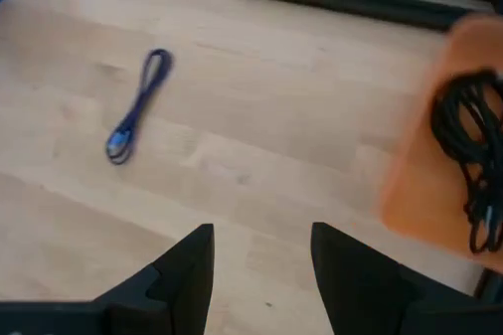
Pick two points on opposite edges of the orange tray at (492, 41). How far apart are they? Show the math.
Actual size: about 19.2 cm
Edge pixels: (463, 20), (463, 255)
Size in pixels = 255 - 20 = 235 px
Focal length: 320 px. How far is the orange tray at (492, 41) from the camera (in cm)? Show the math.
Distance from the camera = focal length * actual size / size in pixels = 320 * 19.2 / 235 = 26.1 cm
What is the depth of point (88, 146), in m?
0.43
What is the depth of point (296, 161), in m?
0.36
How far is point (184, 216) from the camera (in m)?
0.40
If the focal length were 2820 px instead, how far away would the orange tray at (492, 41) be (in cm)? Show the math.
Distance from the camera = focal length * actual size / size in pixels = 2820 * 19.2 / 235 = 230.4 cm
